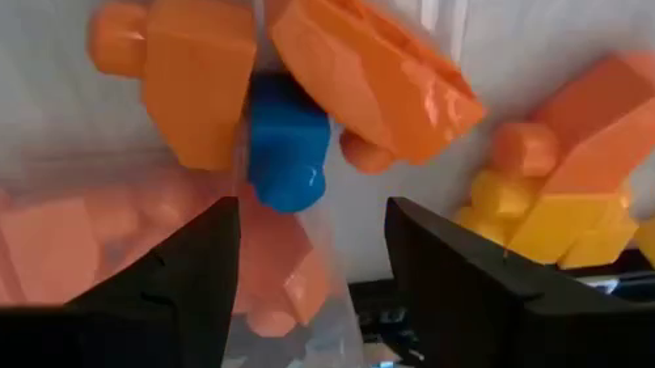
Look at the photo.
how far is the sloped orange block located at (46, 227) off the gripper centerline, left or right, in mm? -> The left/right gap between the gripper fingers and the sloped orange block located at (46, 227) measures 114mm to the left.
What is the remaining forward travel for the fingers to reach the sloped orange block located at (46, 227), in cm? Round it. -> Counting only the direction the gripper points, the sloped orange block located at (46, 227) is ahead of the jaw tips by 7cm.
